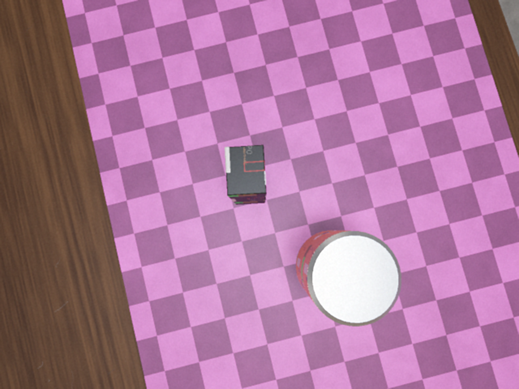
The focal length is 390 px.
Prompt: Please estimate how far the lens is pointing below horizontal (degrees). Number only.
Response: 85

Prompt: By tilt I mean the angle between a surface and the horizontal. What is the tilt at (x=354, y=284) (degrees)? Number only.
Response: 0

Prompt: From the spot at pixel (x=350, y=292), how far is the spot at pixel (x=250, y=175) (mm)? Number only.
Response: 119

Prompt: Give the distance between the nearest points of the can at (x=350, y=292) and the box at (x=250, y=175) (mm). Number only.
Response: 58

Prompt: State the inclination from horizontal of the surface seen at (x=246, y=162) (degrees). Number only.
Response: 0

